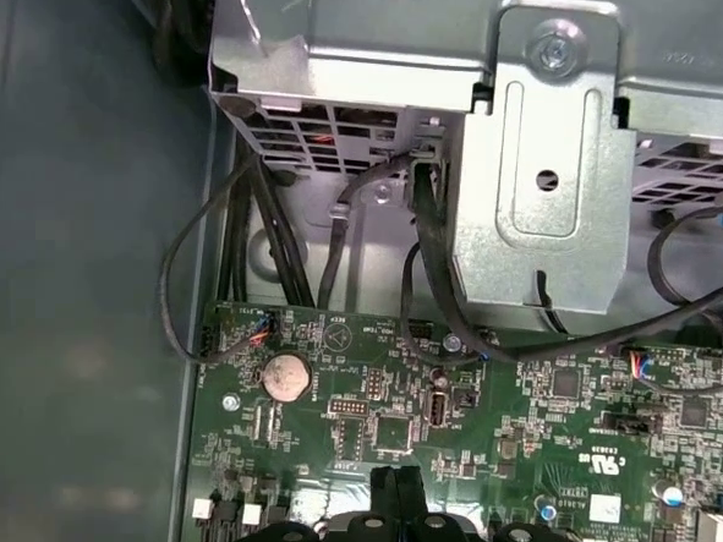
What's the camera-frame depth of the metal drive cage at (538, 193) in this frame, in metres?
About 0.134 metres
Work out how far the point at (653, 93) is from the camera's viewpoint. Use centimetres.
About 13.7 centimetres
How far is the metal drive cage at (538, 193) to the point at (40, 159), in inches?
About 4.8 inches
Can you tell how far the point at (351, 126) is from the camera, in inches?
About 6.3 inches
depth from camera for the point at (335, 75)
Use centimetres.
About 13.8 centimetres
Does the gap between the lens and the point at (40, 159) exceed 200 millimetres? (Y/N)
N
